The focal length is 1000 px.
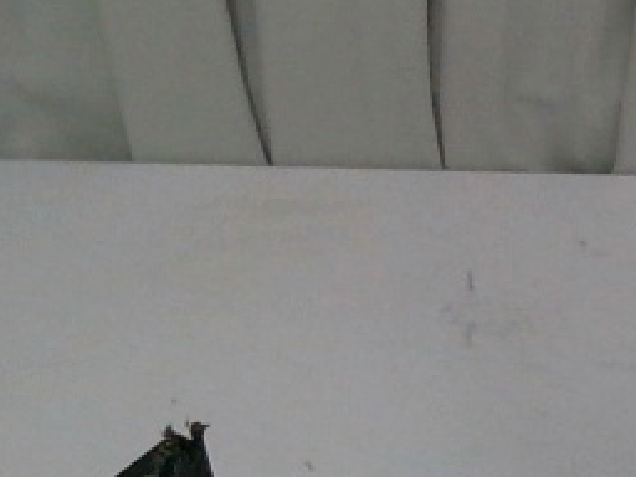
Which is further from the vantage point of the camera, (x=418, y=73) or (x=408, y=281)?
(x=418, y=73)

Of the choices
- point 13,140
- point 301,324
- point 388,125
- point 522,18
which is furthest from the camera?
point 13,140

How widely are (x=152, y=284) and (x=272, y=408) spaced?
139mm

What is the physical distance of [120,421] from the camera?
0.51 meters

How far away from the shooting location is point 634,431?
461mm

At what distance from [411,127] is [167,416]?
273mm

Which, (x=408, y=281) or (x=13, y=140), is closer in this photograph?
(x=408, y=281)

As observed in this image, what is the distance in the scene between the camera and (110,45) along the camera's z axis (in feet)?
2.20

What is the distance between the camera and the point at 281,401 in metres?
0.51

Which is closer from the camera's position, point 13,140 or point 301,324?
point 301,324

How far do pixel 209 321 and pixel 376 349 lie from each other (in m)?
0.10

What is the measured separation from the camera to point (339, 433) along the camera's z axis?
1.582ft

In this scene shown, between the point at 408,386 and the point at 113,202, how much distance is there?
28.1 centimetres

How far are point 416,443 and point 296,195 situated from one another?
25.7cm

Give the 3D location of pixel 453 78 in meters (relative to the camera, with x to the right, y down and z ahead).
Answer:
(0.089, -0.106, 0.649)

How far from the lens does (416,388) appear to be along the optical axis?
1.658ft

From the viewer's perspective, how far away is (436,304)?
1.855 ft

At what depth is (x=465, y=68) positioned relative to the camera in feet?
2.11

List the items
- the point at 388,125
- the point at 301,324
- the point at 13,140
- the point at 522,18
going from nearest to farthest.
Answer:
the point at 301,324, the point at 522,18, the point at 388,125, the point at 13,140

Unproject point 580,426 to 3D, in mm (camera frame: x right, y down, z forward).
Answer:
(127, 91, 468)

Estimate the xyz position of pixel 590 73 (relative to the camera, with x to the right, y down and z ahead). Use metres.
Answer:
(0.177, -0.108, 0.629)

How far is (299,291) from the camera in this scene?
590mm

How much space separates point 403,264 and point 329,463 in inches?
6.69
